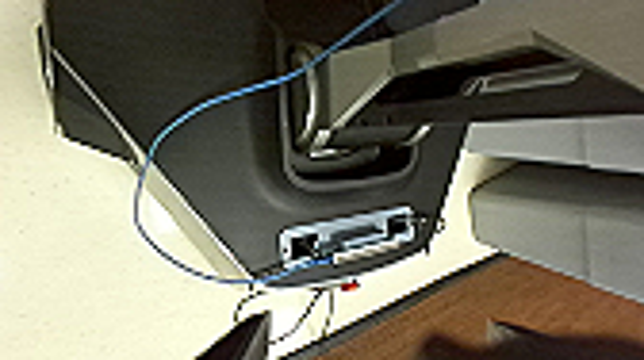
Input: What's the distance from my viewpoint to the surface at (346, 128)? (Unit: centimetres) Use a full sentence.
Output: The estimated depth of the surface at (346, 128) from the camera is 38.8 cm.
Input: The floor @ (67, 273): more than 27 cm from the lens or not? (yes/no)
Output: yes
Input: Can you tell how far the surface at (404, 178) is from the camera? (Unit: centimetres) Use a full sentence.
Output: The surface at (404, 178) appears at a camera distance of 54.1 cm.
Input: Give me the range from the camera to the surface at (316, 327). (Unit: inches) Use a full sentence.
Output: Measured from the camera, the surface at (316, 327) is 33.8 in away.
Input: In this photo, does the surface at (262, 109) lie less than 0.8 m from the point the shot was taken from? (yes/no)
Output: yes
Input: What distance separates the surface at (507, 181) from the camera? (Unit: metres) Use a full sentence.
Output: From the lens, the surface at (507, 181) is about 1.092 m away.
